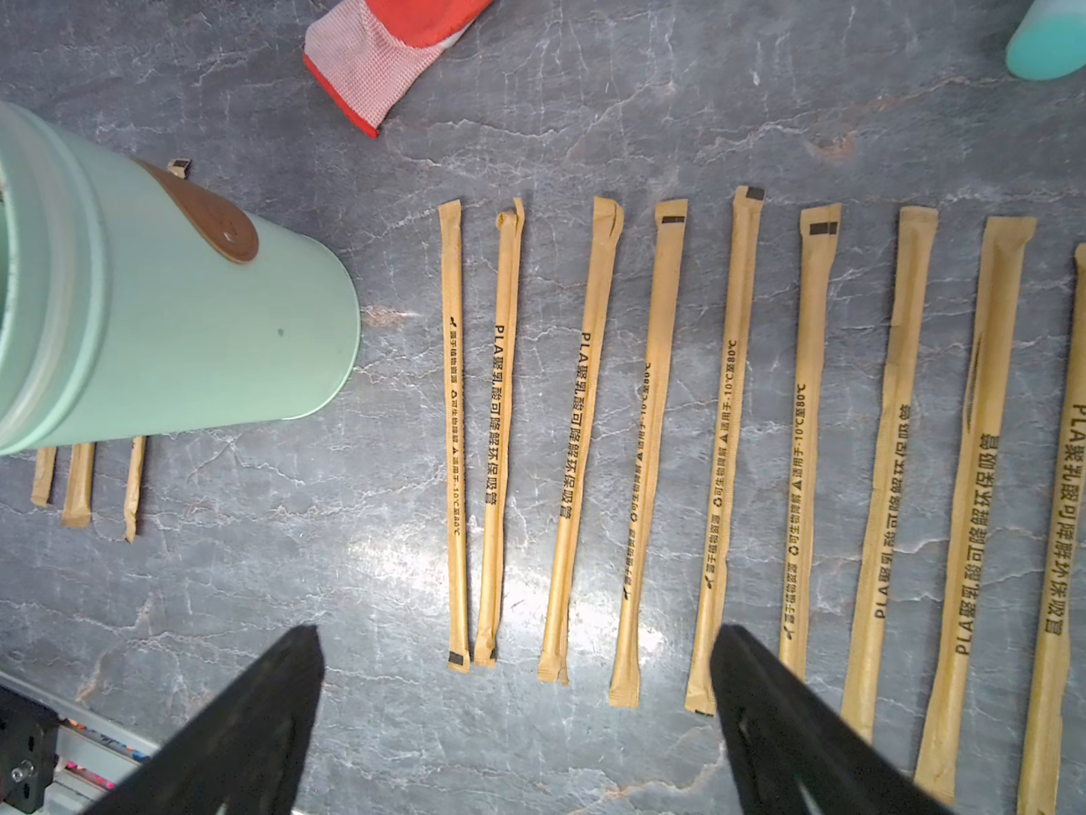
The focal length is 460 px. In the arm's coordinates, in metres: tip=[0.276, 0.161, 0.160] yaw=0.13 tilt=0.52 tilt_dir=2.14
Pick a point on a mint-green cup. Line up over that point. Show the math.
Mint-green cup: pixel (58, 318)
Where the gripper would land: (579, 504)
Offset right in the image ≈ -0.130 m
Offset up in the image ≈ 0.070 m
Image right, in the arm's axes = (cos(yaw), sin(yaw)) = (cos(0.13), sin(0.13)) = (0.992, 0.130)
Image up, in the arm's axes = (-sin(yaw), cos(yaw)) = (-0.130, 0.992)
Move = offset right × image right + offset up × image up = -0.130 × (0.992, 0.130) + 0.070 × (-0.130, 0.992) = (-0.138, 0.053) m
Goal = tip + move = (0.276, 0.161) + (-0.138, 0.053) = (0.138, 0.214) m
Distance to move = √((-0.138)² + 0.053²) = 0.148 m
Lined up to begin with (within 0.02 m)? 0.148 ≥ 0.02, so no
